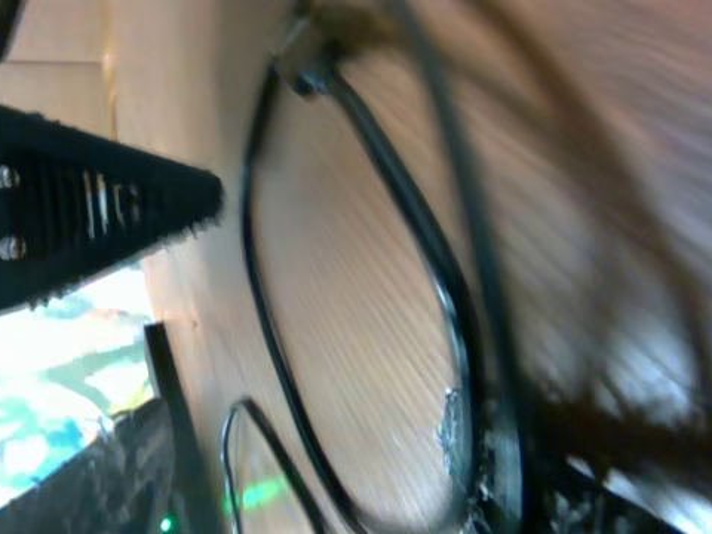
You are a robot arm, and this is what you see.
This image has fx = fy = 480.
Prompt: Depth ordering question: the point at 573,119 in front of the point at 393,71 relative to the camera? Return a boolean.
Response: true

Prompt: Depth ordering question: the point at 66,55 in front of the point at 328,110 relative to the camera? Return a boolean.
Response: false

Prompt: From this vantage point, how far off is the point at 82,221, in centimetres?
Response: 14 cm

Prompt: Range to the point at 126,227, in centimetres?
Response: 15 cm

Prompt: what is distance of the point at 298,122 to the camera
[centimetres]
Response: 13 cm

